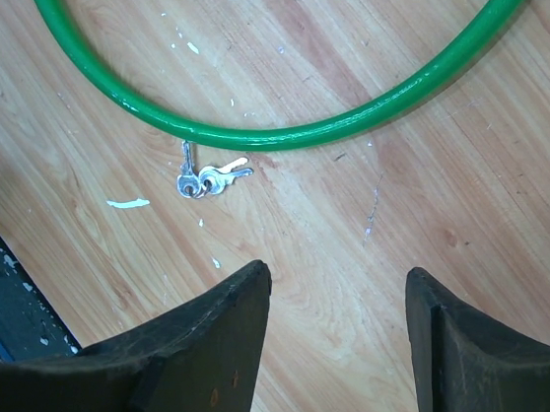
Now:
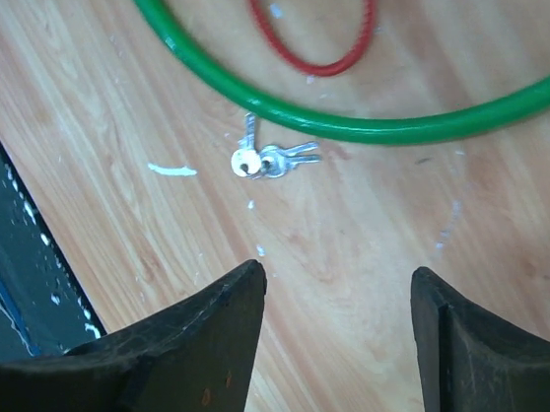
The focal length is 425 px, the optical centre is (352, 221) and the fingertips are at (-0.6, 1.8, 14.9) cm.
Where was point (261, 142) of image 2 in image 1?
[200, 165]
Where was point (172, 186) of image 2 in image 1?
[131, 218]
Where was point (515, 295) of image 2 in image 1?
[443, 264]
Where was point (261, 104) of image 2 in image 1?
[195, 131]
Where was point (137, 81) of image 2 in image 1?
[86, 129]
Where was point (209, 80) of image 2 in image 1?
[145, 117]
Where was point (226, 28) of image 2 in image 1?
[154, 69]
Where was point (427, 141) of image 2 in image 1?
[338, 138]
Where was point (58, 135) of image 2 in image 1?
[26, 189]
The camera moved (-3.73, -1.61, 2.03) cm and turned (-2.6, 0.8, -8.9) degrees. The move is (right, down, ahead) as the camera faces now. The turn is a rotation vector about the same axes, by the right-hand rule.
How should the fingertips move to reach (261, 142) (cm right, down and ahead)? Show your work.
Match in image 1: (200, 165)
Lens distortion: small
Without the rotation = (200, 165) rotated by (2.6, -0.8, 8.9) degrees = (204, 121)
Parallax in x = 204 − 261 = -57 px
Pixels from centre = 204 − 352 = -148 px
Depth = (focal length × move right − pixels from centre × move ahead) / parallax = (425 × (-3.73) − (-148) × 2.03) / (-57) = (-1585.25 − (-300.44)) / (-57) = -1284.81 / (-57) = 22.5 cm
Right of the camera = (x − centre x) × depth / focal length = (261 − 352) × 22.5 / 425 = -4.8 cm
Down from the camera = (y − centre y) × depth / focal length = (142 − 221) × 22.5 / 425 = -4.2 cm
From the fingertips = (right, down, depth) − fingertips = (-4.8, -4.2, 22.5) − (-0.6, 1.8, 14.9) = (-4.2, -6.0, 7.6) cm
Would the fingertips close on that exact spot? no
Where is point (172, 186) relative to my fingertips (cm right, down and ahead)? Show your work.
Match in image 1: (131, 218)
Lens distortion: small
Without the rotation = (131, 218) rotated by (2.6, -0.8, 8.9) degrees = (127, 164)
Parallax in x = 127 − 172 = -45 px
Pixels from centre = 127 − 352 = -225 px
Depth = (focal length × move right − pixels from centre × move ahead) / parallax = (425 × (-3.73) − (-225) × 2.03) / (-45) = (-1585.25 − (-456.75)) / (-45) = -1128.5 / (-45) = 25.1 cm
Right of the camera = (x − centre x) × depth / focal length = (172 − 352) × 25.1 / 425 = -10.6 cm
Down from the camera = (y − centre y) × depth / focal length = (186 − 221) × 25.1 / 425 = -2.1 cm
From the fingertips = (right, down, depth) − fingertips = (-10.6, -2.1, 25.1) − (-0.6, 1.8, 14.9) = (-10.0, -3.9, 10.2) cm
Would the fingertips close on that exact spot? no
